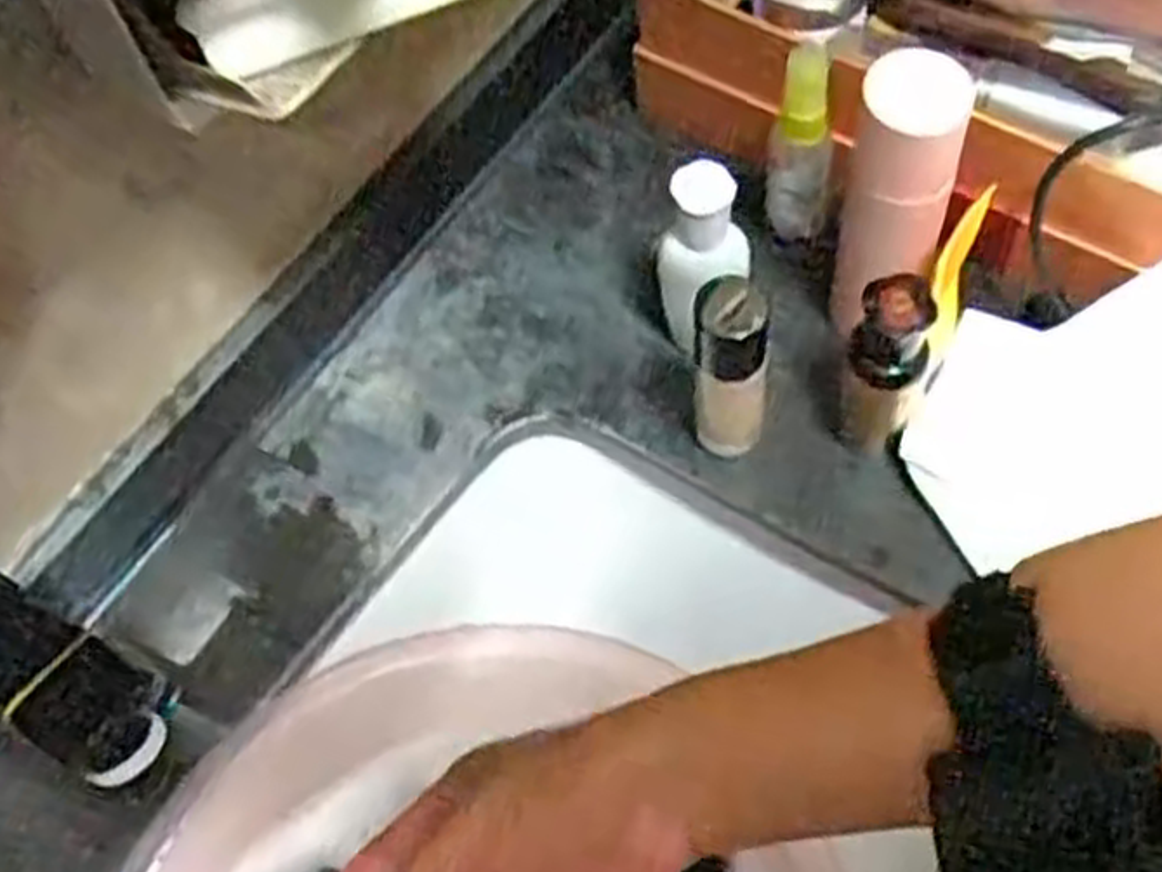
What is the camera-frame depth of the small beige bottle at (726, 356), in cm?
57.8
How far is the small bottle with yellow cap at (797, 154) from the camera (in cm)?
61.1
